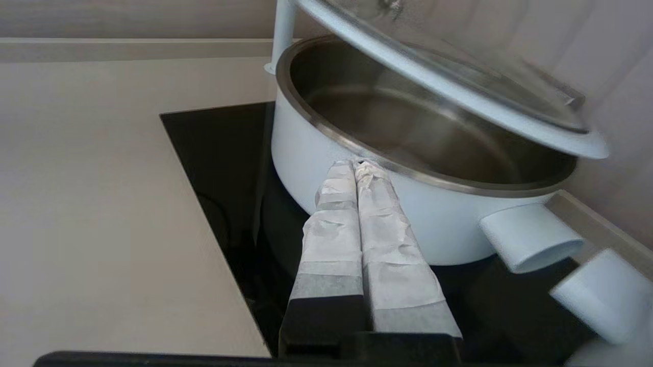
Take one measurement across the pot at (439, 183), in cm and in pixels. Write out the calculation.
Real size ≈ 25.5 cm
Opposite edges: (276, 102), (546, 237)
Apparent size = sqrt((546 - 276)^2 + (237 - 102)^2) = 302 px
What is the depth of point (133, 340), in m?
0.211
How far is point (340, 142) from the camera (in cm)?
25.9
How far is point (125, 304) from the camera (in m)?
0.228
